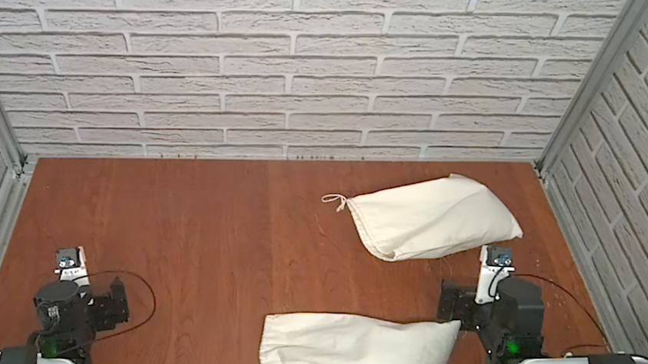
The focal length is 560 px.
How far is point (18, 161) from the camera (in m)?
1.246
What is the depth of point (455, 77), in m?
1.105
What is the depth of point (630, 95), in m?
1.006
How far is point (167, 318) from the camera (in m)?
0.992
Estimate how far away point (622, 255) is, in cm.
102.0
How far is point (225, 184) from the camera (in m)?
1.205
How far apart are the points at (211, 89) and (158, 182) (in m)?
0.230
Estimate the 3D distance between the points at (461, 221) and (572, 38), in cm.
39.9
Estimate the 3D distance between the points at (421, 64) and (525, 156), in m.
0.376
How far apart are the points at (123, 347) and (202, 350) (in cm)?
13.7
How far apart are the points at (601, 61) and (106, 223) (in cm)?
100.1
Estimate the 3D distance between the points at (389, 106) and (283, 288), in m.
0.449
